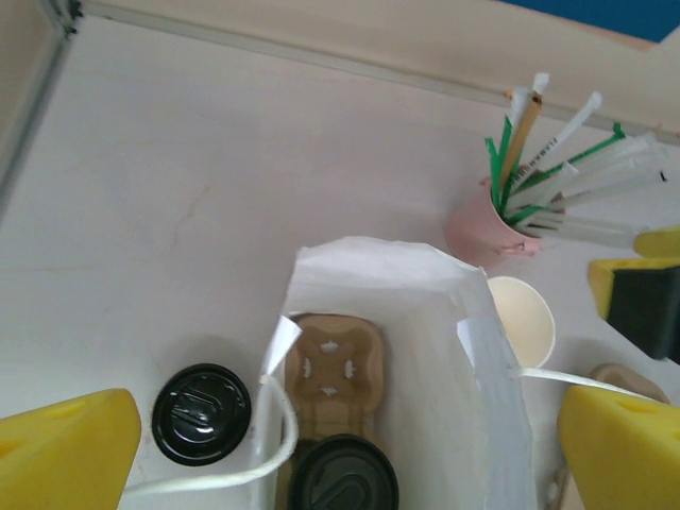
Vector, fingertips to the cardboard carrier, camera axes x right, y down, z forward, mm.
-12, 91, 373
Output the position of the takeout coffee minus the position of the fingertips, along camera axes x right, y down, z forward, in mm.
0, 140, 226
